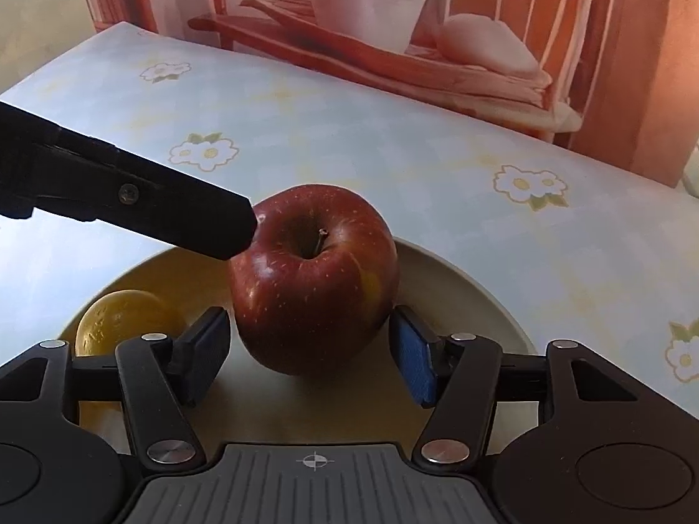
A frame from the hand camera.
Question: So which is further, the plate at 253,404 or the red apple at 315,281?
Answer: plate

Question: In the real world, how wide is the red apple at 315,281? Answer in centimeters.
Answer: 5.4

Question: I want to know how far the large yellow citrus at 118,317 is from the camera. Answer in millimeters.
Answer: 151

